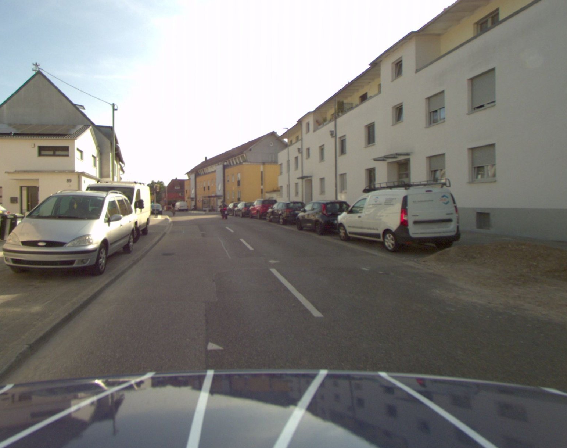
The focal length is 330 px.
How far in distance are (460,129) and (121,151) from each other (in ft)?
86.6

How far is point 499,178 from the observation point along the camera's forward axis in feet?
45.2

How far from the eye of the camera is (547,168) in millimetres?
12225

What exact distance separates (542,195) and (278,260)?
29.0ft

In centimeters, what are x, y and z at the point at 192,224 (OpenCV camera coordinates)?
(-666, -1, 2302)

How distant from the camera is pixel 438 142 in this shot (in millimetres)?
16479

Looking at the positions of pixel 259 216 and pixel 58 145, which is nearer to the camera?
pixel 58 145

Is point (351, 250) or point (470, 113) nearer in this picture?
point (351, 250)

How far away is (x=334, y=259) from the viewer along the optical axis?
9648 millimetres

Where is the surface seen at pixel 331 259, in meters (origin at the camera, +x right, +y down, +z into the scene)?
(1.15, 0.93, 9.63)

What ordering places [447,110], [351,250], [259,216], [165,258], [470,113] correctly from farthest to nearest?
[259,216], [447,110], [470,113], [351,250], [165,258]

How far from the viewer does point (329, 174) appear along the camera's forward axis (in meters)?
27.8

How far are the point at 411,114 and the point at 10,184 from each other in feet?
77.4

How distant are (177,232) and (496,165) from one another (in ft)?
45.6

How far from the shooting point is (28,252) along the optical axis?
16.6 ft

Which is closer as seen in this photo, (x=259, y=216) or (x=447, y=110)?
(x=447, y=110)

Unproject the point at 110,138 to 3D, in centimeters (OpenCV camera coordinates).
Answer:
(-1548, -755, 2680)

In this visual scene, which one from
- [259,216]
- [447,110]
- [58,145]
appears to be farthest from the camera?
[259,216]

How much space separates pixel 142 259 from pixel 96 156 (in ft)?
68.1

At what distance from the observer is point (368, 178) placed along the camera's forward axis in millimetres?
22587

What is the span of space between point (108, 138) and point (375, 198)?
25005mm

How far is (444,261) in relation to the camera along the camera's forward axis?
29.2 ft

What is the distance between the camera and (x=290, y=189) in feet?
124
